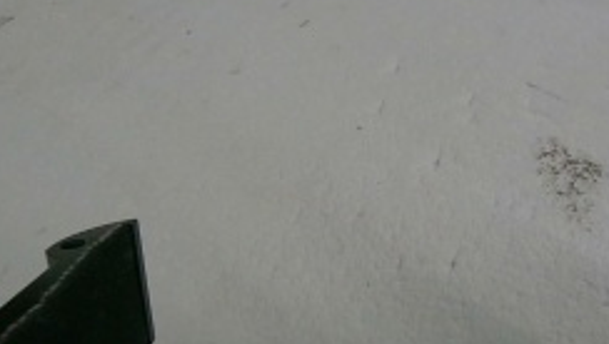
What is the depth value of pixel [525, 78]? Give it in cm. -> 17 centimetres
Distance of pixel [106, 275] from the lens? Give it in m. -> 0.08 metres
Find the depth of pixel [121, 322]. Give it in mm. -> 85 millimetres
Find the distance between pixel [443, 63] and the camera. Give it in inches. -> 7 inches
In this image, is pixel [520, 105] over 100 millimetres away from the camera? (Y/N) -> Y
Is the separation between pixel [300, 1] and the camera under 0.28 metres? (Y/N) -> Y
